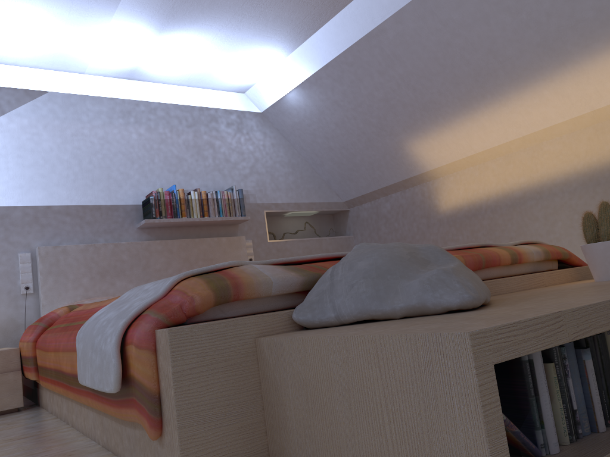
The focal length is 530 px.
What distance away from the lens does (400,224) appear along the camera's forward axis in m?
4.90

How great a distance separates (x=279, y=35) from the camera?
4.03m

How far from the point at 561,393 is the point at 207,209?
366 centimetres

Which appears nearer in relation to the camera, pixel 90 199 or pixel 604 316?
pixel 604 316

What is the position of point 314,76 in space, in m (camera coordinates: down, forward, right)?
(-1.27, 4.40, 0.08)

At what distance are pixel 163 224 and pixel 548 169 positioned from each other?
290 centimetres

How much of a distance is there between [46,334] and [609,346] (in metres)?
2.27

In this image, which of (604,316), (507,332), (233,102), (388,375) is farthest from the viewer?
(233,102)

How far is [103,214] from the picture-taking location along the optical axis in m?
4.10

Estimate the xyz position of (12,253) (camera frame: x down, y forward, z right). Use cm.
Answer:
(18, 371, -205)

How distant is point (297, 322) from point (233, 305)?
0.65ft

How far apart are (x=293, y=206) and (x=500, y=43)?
2.42 m

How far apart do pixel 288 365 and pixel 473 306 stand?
0.44m

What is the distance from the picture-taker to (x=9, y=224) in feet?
12.2

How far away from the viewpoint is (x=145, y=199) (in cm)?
421

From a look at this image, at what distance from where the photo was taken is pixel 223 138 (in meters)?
4.82

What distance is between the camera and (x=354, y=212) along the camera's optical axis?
17.9 ft

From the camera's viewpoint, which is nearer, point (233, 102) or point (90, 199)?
point (90, 199)

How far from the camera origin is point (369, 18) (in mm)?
3726

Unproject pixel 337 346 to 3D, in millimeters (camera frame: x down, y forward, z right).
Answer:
(226, 1009, 62)

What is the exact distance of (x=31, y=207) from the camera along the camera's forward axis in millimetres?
3830

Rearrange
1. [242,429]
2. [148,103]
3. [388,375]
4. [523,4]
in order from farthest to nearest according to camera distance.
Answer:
[148,103]
[523,4]
[242,429]
[388,375]

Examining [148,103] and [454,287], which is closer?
[454,287]
